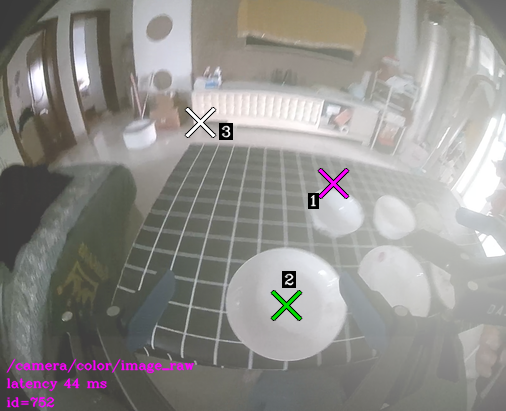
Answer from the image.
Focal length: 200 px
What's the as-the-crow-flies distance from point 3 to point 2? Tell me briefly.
roughly 1.737 m
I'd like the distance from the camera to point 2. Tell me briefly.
Approximately 0.270 m.
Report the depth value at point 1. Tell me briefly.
I'd say 0.493 m.
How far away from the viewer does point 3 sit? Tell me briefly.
1.598 m from the camera.
